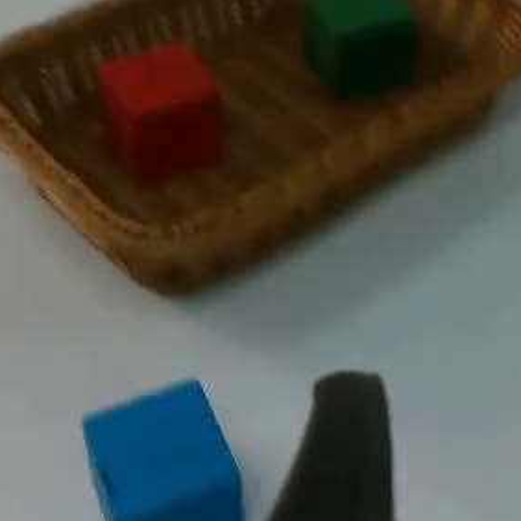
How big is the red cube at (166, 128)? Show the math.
Physical size ≈ 6.5 cm
Edge pixels: (147, 53), (178, 172)
Size in the image = √((178 - 147)² + (172 - 53)²) = 123 px
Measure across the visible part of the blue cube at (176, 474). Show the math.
Physical size ≈ 5.3 cm
Edge pixels: (99, 501), (232, 455)
Size in the image = √((232 - 99)² + (501 - 455)²) = 141 px
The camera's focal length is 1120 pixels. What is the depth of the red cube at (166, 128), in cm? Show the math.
Depth = focal length × physical size / size in the image = 1120 × 6.5 / 123 = 59.2 cm
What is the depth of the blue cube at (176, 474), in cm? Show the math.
Depth = focal length × physical size / size in the image = 1120 × 5.3 / 141 = 42.1 cm
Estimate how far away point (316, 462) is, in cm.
9.6
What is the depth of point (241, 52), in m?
0.685
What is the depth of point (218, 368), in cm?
51.7
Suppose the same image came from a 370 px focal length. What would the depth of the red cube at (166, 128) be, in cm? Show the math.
Depth = focal length × physical size / size in the image = 370 × 6.5 / 123 = 19.6 cm
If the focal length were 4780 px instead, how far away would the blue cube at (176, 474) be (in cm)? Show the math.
Depth = focal length × physical size / size in the image = 4780 × 5.3 / 141 = 179.7 cm
